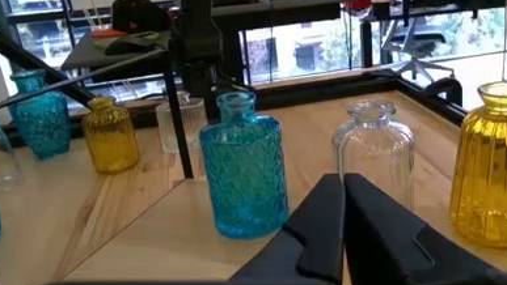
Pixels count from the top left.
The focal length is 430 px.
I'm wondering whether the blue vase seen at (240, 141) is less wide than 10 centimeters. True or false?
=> true
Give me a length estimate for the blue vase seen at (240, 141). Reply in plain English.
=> Lengthwise, the blue vase seen at (240, 141) comes in at around 11 centimeters.
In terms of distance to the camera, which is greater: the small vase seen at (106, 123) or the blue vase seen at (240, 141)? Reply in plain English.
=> Between the blue vase seen at (240, 141) and the small vase seen at (106, 123), the one that lies farther from the camera is the small vase.
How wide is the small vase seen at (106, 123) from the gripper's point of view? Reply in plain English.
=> For the small vase seen at (106, 123), the width is 6 centimeters.
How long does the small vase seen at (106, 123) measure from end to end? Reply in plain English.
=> The longest visible dimension of the small vase seen at (106, 123) is 10 centimeters.
